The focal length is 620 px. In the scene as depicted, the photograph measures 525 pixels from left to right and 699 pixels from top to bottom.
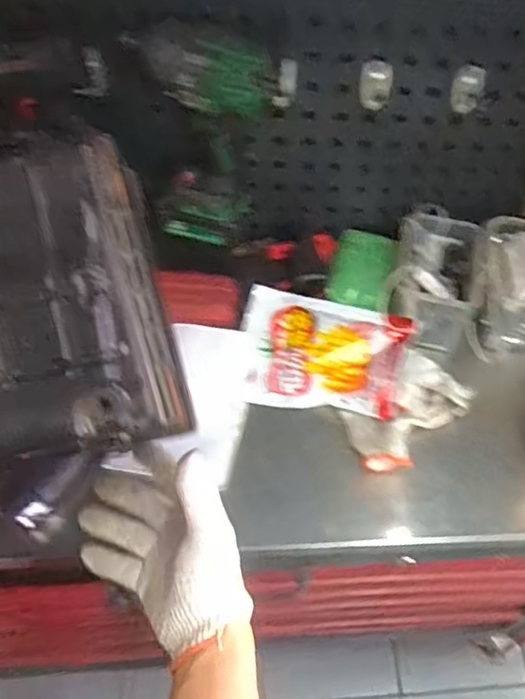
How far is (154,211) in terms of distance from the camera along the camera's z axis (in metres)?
0.816

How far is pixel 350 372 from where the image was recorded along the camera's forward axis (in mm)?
786

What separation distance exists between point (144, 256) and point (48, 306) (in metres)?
0.069

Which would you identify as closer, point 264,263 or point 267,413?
point 267,413

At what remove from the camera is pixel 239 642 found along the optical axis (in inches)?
16.47

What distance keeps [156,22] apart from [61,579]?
622 millimetres

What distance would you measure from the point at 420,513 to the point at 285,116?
508 millimetres

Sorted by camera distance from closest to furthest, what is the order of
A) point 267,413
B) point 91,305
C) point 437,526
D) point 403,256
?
point 91,305, point 437,526, point 267,413, point 403,256

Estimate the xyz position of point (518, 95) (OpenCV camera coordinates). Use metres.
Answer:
(0.321, -0.312, 0.760)

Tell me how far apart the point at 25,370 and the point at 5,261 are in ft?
0.222

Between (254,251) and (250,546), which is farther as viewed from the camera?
(254,251)

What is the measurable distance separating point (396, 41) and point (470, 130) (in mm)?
163

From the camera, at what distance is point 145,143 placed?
80.9cm

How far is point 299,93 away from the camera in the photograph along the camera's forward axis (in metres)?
0.762

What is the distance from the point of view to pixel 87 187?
391 mm

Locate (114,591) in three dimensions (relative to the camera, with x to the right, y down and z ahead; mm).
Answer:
(-183, 313, 803)

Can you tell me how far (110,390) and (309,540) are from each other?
1.318 ft

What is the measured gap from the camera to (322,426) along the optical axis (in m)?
0.782

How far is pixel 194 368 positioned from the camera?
0.808 meters

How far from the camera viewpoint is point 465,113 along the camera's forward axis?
2.562 feet

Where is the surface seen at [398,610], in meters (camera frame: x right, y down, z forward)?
(0.235, 0.446, 1.000)

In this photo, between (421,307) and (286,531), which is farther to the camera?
(421,307)

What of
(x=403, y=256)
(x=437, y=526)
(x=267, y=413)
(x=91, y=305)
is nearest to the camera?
(x=91, y=305)
